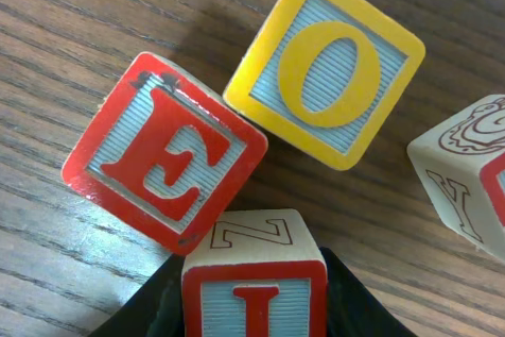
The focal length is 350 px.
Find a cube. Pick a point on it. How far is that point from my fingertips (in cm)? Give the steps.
Where the fingertips would meet: pixel (245, 268), depth ≈ 9.5 cm
Cube: pixel (254, 269), depth ≈ 6.9 cm
Ahead = object depth − fingertip depth = 6.9 − 9.5 = -2.6 cm
Right of the fingertips ≈ 0.2 cm
Down from the fingertips ≈ -0.9 cm
Straight-line distance = √(ahead² + right² + down²) = √((-2.6)² + 0.2² + (-0.9)²) = 2.8 cm
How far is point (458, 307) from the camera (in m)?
0.11
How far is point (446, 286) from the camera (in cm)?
10.9
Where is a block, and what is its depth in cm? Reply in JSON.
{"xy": [499, 157], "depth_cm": 7.0}
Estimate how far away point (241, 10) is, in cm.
9.1
